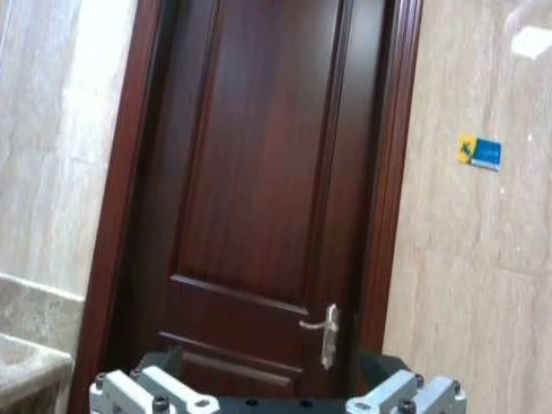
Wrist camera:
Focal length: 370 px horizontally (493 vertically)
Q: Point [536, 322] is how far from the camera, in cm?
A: around 103.3 centimetres
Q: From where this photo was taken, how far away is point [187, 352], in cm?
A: around 104.9 centimetres
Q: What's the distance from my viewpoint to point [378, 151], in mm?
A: around 1078 millimetres
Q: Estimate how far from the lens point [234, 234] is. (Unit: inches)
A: around 43.7 inches
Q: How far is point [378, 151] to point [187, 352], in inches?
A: around 27.6 inches
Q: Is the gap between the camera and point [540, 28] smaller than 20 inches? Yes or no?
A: no
